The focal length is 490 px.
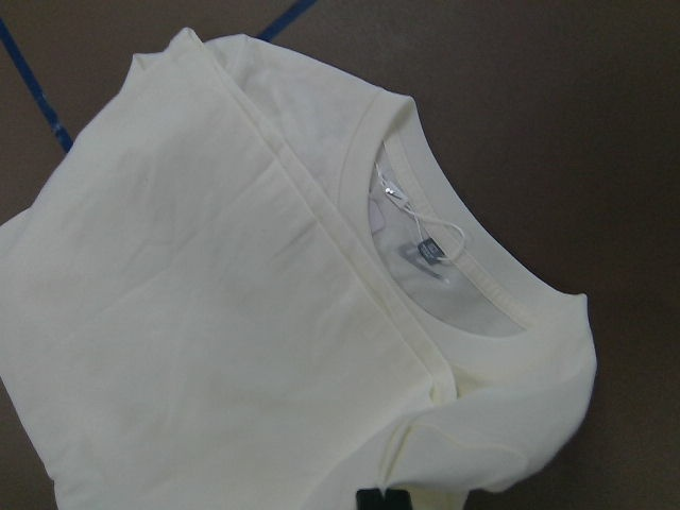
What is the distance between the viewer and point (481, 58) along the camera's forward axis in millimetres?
317

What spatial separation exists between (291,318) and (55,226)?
8.24 inches

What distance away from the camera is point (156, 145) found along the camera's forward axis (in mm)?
360

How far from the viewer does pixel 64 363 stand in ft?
1.15

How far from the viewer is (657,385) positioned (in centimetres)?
27.5

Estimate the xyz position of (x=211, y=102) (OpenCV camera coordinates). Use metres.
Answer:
(-0.094, -0.109, 0.355)

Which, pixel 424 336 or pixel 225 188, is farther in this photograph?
pixel 225 188

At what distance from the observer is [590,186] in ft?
0.96

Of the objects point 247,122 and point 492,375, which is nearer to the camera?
point 492,375

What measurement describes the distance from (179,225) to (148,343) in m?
0.08

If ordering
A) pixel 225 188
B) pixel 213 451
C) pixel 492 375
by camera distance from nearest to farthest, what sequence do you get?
pixel 492 375
pixel 213 451
pixel 225 188

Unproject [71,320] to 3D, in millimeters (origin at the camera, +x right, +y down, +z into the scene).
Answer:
(-195, 48, 355)

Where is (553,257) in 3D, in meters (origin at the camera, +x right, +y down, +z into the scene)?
(0.127, 0.003, 0.295)

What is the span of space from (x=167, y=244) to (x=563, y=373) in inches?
10.36

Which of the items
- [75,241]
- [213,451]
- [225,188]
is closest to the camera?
[213,451]

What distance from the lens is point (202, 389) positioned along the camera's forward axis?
0.32 metres

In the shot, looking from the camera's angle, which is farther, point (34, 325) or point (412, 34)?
point (34, 325)

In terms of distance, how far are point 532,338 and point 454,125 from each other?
0.463ft

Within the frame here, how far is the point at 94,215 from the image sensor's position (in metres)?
0.37

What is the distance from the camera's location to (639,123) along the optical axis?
11.42 inches

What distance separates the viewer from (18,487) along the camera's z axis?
1.220 feet

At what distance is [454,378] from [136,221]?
0.25 m

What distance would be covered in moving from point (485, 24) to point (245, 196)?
0.634 feet
